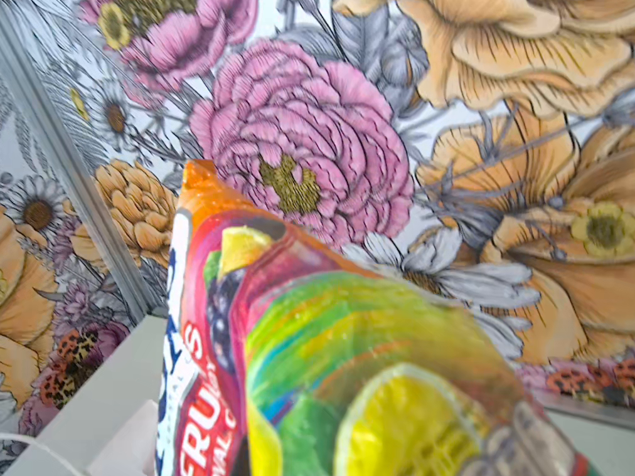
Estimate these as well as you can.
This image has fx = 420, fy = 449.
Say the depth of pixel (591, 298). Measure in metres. About 0.525m.
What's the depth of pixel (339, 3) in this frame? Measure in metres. About 0.452m.
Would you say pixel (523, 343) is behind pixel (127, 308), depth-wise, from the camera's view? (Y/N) N.
